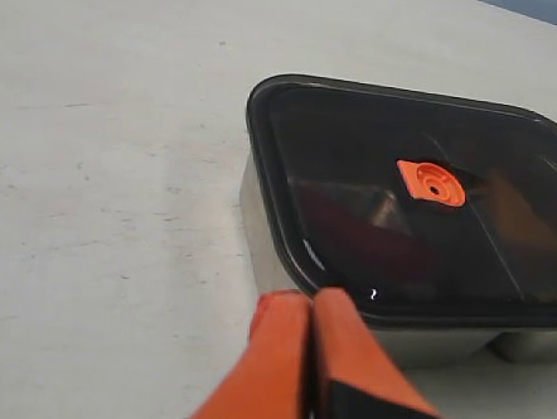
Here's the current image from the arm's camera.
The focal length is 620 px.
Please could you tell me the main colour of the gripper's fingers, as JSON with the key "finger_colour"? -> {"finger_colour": "orange"}
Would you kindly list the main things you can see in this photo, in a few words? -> Container with black lid, orange lid fitting, pale surface, gripper fingers
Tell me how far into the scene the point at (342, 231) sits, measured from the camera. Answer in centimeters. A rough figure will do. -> Somewhere near 26 cm.
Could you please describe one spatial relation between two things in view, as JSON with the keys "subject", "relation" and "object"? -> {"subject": "lidded container", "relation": "on", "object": "pale surface"}
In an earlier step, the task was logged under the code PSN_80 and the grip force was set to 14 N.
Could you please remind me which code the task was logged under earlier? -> The task was logged under the code PSN_80.
